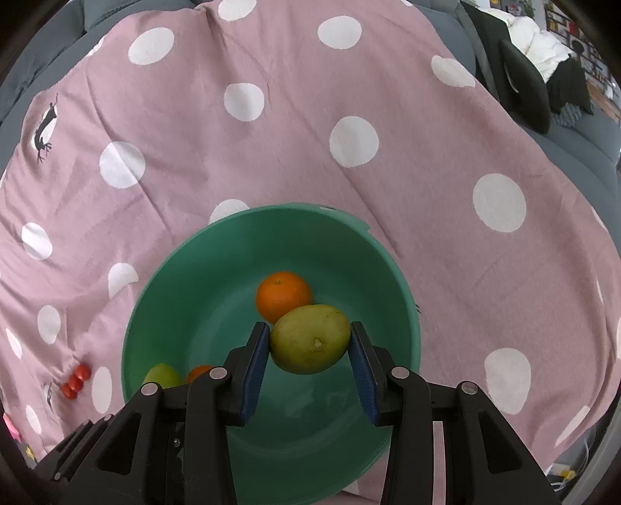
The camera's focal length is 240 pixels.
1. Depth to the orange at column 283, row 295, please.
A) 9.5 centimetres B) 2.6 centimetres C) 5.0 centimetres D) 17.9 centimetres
D)
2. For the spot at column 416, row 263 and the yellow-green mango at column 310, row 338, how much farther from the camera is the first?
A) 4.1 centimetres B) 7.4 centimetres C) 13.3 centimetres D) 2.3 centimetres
C)
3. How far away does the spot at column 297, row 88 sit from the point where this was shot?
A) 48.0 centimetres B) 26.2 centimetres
B)
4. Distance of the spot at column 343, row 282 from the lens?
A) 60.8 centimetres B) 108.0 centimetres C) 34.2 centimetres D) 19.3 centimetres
D)
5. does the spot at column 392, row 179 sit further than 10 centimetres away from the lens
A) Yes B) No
A)
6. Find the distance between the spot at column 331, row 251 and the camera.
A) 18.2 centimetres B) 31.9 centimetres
A)
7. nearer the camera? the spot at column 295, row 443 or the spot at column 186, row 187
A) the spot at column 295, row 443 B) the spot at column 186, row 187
A)
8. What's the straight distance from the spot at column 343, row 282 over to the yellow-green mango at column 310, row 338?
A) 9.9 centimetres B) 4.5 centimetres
A)
